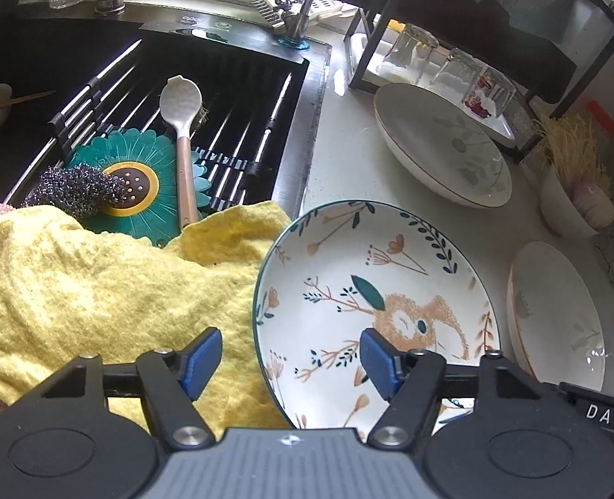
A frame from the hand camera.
distance camera to the cloth located at <101, 288>:
7 inches
point <399, 294> depth:
10 inches
the sink located at <219, 84> distance from the cloth located at <101, 288>:
13 inches
d(the rack located at <229, 120>, the counter located at <338, 160>):
7 inches
Euclidean distance point <523, 430> to the rabbit plate located at <365, 288>:
7 inches
true distance the scrubber located at <79, 188> to the spoon located at <181, 120>:
6 inches
